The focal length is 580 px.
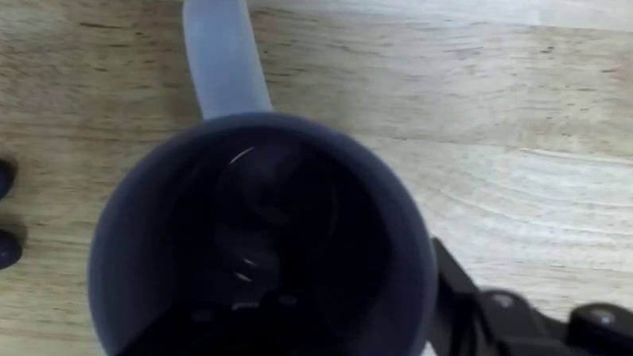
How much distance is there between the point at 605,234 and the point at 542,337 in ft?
0.592

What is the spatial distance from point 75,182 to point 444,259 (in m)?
0.180

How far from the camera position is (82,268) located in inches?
10.51

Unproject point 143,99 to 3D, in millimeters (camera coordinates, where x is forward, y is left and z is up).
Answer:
(257, 78, 35)

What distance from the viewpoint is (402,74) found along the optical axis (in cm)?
25.9

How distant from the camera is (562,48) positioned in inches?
10.23

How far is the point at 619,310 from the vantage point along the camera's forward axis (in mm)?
126

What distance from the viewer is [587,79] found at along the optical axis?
262 millimetres

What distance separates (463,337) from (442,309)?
12 millimetres

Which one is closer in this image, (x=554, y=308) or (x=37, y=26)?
(x=37, y=26)

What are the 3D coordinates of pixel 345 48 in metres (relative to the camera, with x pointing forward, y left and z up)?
(0.257, -0.012, 0.056)

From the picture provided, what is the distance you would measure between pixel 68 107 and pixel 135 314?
0.469 feet

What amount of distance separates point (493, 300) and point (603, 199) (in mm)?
162

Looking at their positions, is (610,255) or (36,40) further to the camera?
(610,255)

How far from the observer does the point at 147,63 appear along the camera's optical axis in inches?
10.03

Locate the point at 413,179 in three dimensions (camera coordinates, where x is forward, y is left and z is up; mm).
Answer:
(266, -43, -1)

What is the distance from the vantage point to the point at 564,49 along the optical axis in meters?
0.260

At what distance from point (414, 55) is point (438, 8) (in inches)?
0.83

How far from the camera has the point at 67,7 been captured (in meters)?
0.251

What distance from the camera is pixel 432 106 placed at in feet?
0.857
